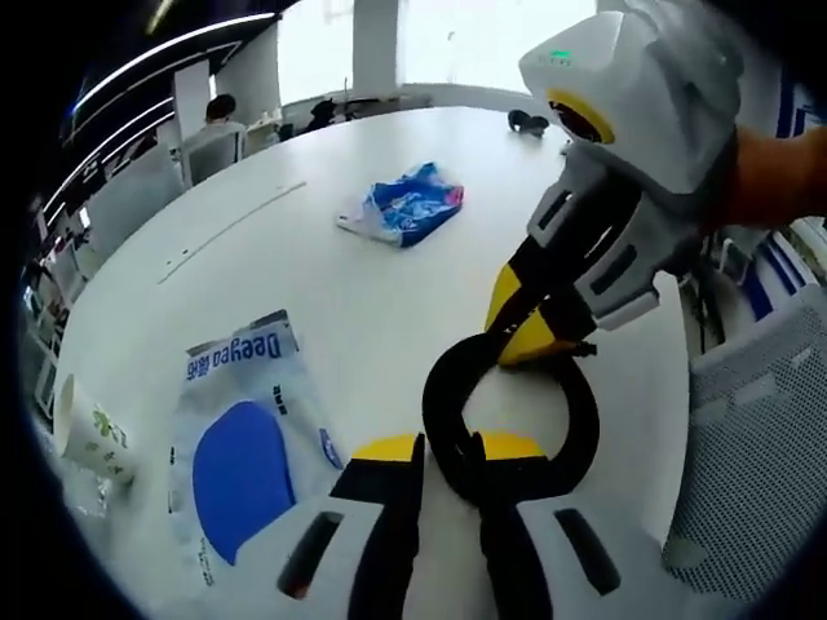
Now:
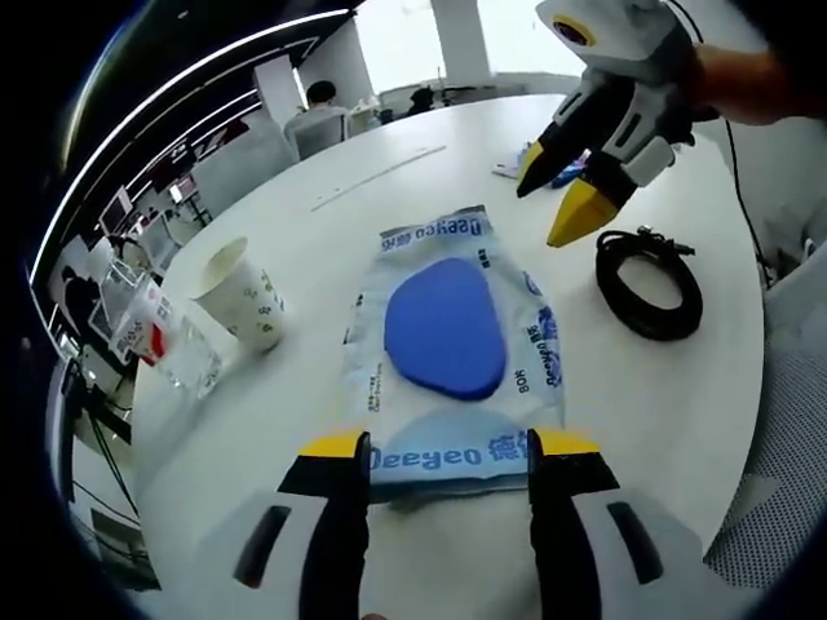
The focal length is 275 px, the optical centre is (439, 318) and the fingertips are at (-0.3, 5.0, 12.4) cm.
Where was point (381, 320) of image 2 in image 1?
[191, 488]
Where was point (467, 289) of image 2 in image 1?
[262, 451]
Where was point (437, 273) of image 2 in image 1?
[233, 423]
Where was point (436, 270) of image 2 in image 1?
[231, 419]
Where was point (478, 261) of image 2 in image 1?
[274, 405]
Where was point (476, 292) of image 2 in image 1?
[271, 455]
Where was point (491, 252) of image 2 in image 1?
[286, 392]
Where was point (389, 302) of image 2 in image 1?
[194, 464]
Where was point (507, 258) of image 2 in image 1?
[303, 404]
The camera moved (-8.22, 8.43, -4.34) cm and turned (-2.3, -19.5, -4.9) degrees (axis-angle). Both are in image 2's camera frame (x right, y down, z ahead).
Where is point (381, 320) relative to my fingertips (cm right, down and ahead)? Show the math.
Match in image 1: (191, 488)
Lens distortion: too large to triangulate
Depth: about 18.8 cm
Right of the camera = (x - centre x) * depth / focal length = (381 - 439) * 18.8 / 275 = -4.0 cm
Down from the camera = (y - centre y) * depth / focal length = (320 - 318) * 18.8 / 275 = 0.1 cm
Offset = (right, down, depth) - fingertips = (-4.0, 0.1, 18.8) - (-0.3, 5.0, 12.4) = (-3.7, -4.9, 6.4) cm
If I closed now, would that point be between the fingertips? no
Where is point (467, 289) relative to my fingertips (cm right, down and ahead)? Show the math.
Match in image 1: (262, 451)
Lens distortion: too large to triangulate
Depth: about 18.8 cm
Right of the camera = (x - centre x) * depth / focal length = (467 - 439) * 18.8 / 275 = 1.9 cm
Down from the camera = (y - centre y) * depth / focal length = (289 - 318) * 18.8 / 275 = -2.0 cm
Offset = (right, down, depth) - fingertips = (1.9, -2.0, 18.8) - (-0.3, 5.0, 12.4) = (2.2, -7.0, 6.4) cm
If I closed now, would that point be between the fingertips? no
